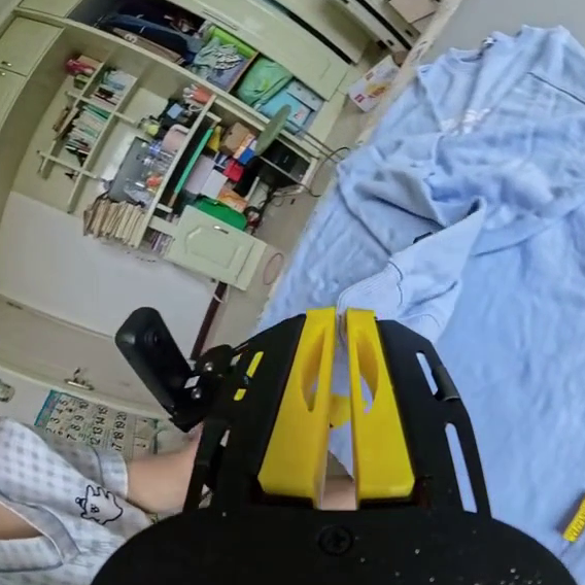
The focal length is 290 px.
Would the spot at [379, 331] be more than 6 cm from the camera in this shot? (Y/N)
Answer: Y
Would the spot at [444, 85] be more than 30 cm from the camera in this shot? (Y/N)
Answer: Y
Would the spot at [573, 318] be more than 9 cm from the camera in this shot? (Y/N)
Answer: Y
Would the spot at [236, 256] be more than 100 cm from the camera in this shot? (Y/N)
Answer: Y
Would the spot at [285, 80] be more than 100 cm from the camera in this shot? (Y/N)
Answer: Y
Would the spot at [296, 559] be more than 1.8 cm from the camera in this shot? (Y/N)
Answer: Y
